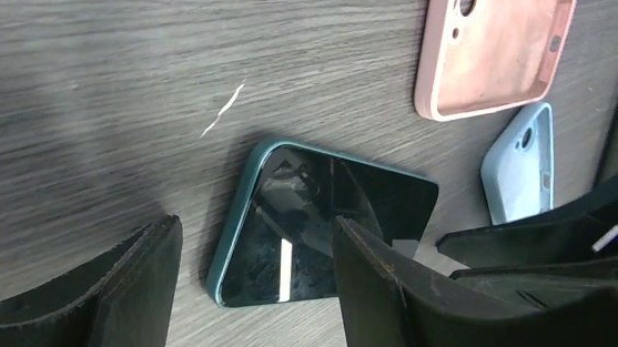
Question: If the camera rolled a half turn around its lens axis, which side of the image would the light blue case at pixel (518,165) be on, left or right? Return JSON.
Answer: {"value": "left"}

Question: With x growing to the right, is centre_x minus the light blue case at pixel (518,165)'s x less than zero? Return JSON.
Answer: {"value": "yes"}

